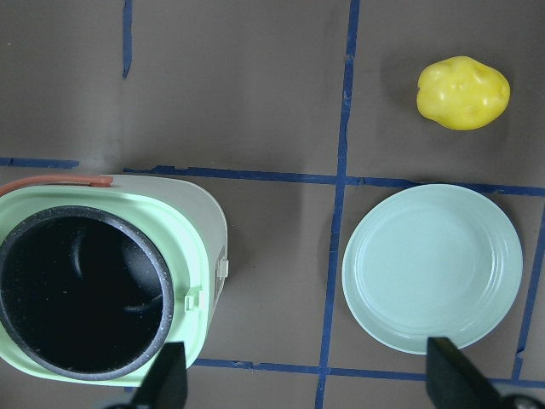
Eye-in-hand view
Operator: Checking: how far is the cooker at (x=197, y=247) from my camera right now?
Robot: About 0.298 m from the camera.
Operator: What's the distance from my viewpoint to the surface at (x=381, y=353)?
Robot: The camera is 0.486 m from the surface at (x=381, y=353).
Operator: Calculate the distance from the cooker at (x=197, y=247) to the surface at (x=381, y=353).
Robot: Best guess: 0.307 m.
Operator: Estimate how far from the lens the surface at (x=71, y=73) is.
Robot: About 0.438 m from the camera.
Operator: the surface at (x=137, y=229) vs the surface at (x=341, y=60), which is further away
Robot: It's the surface at (x=341, y=60).
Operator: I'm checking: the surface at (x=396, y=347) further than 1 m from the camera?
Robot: no
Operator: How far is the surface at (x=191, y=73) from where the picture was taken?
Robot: Roughly 0.434 m.
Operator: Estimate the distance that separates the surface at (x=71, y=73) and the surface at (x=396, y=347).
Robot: Around 0.485 m, point to point.
